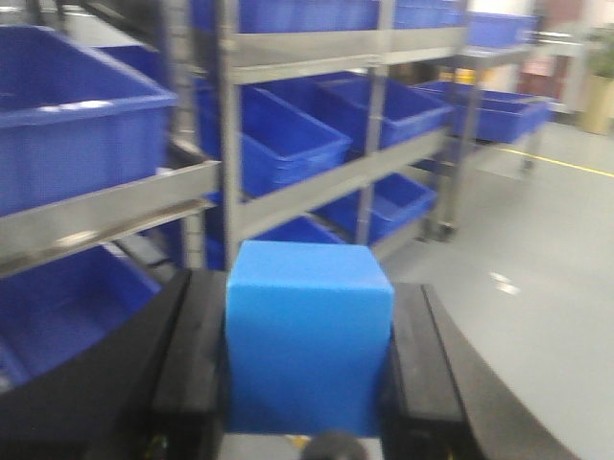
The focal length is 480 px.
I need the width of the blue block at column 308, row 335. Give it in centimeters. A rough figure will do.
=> It measures about 3 centimeters.
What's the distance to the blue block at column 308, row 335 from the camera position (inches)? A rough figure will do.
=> About 4 inches.
